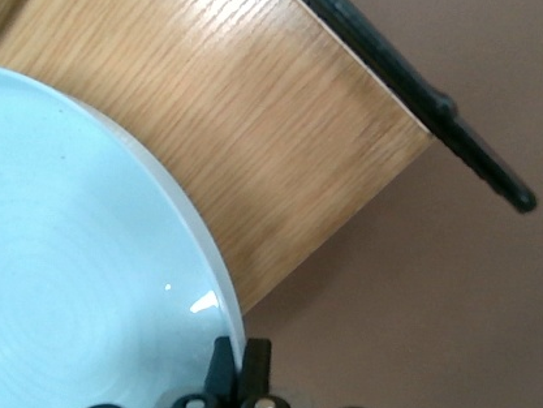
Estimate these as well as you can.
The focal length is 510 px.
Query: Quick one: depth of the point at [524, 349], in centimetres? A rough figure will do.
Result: 39 cm
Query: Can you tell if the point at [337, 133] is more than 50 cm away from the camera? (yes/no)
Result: no
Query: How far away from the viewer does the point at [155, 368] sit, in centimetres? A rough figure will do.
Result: 18 cm
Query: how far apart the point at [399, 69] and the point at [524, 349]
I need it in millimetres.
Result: 368 mm
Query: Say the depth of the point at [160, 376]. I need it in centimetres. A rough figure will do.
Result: 18 cm
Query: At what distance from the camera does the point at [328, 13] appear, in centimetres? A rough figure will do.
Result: 9 cm
